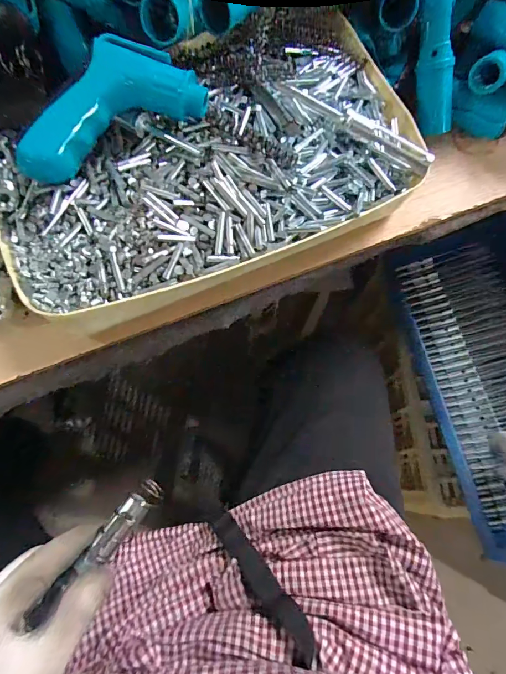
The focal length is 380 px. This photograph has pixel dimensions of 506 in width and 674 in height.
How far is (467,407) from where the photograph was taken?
505 millimetres

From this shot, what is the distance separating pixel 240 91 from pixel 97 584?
38.7 cm

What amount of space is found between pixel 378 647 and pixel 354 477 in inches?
5.23

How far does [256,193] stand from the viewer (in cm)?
28.3

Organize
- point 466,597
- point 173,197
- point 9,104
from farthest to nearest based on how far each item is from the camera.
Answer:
point 466,597 > point 9,104 > point 173,197

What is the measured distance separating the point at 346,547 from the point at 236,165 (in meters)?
0.35

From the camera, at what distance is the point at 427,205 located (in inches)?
13.76

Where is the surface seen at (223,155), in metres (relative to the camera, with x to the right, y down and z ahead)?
(-0.023, -0.139, 0.290)

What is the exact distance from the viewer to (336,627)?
12.61 inches

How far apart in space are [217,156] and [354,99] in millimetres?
134

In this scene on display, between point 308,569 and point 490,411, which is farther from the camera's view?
point 490,411

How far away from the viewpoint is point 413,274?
1.845 ft

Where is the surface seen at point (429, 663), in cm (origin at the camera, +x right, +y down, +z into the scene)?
(14.2, 26.2, 30.5)

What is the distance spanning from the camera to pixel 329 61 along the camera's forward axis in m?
0.34

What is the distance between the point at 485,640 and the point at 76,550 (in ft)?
3.09

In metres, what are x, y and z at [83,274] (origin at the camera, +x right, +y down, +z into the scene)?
(-0.122, -0.045, 0.274)

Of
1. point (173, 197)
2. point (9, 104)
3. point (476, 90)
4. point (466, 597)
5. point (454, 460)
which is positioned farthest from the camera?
point (466, 597)

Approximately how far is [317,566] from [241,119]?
39.4cm

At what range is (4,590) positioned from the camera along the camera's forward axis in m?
0.23

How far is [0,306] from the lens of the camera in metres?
0.31

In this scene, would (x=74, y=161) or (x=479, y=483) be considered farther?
(x=479, y=483)

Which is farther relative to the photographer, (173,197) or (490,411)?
(490,411)

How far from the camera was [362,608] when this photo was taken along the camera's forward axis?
1.085 ft
